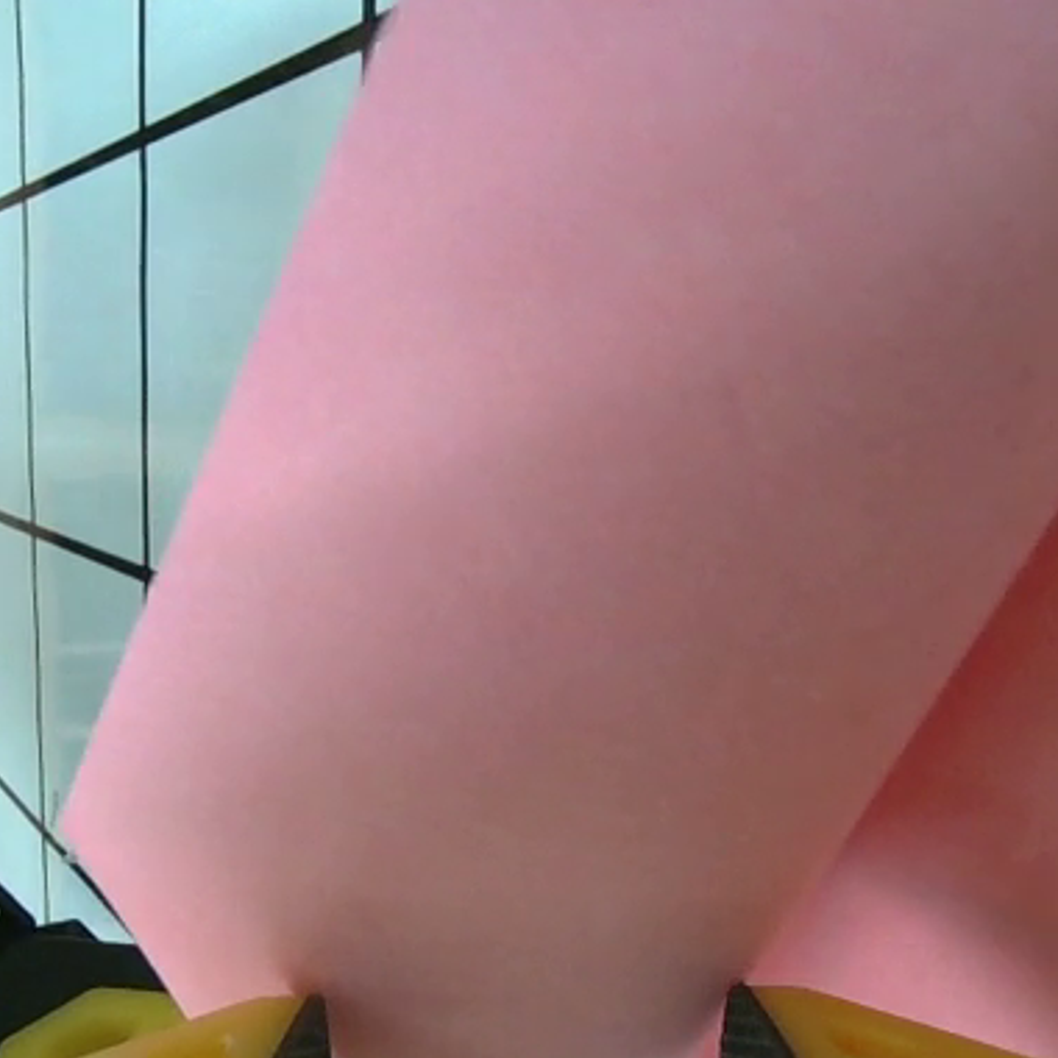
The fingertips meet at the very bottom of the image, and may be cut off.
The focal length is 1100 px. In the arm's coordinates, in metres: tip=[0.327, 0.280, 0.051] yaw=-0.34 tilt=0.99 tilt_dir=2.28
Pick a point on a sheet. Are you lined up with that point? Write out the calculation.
Sheet: pixel (728, 519)
Going straight down, the gripper lands at: (582, 1032)
Gap right in the picture ≈ 0.020 m
Gap up in the picture ≈ 0.043 m
Picture right, in the arm's axes = (cos(yaw), sin(yaw)) = (cos(-0.34), sin(-0.34)) = (0.943, -0.333)
Picture up, in the arm's axes = (-sin(yaw), cos(yaw)) = (0.333, 0.943)
Move = gap right × picture right + gap up × picture up = 0.020 × (0.943, -0.333) + 0.043 × (0.333, 0.943) = (0.033, 0.034) m
Target = tip + move = (0.327, 0.280) + (0.033, 0.034) = (0.360, 0.314) m
Distance to move = √(0.033² + 0.034²) = 0.047 m
Lined up (within 0.02 m)? 0.047 ≥ 0.02, so no
